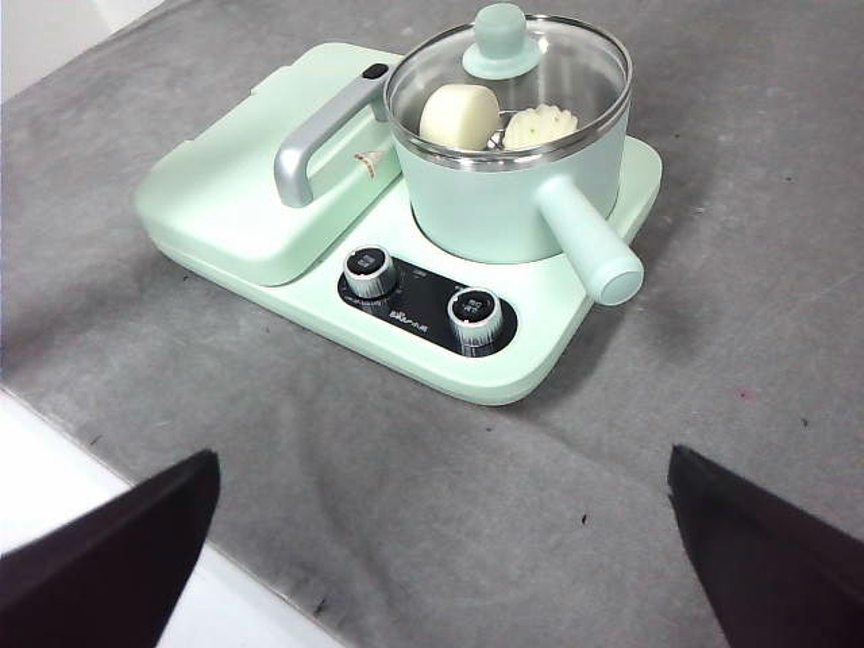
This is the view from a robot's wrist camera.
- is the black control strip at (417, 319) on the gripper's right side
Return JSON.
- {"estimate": false}
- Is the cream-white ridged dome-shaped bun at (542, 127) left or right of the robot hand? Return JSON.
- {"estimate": "right"}
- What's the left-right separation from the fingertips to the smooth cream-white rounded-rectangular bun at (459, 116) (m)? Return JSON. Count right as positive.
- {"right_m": 0.011}
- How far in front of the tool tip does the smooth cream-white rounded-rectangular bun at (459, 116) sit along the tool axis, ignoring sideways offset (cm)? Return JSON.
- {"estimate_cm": 32.9}
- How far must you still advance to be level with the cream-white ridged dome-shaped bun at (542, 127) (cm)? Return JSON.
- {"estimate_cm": 31.1}
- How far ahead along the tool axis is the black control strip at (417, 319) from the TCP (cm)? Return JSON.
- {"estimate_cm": 26.4}
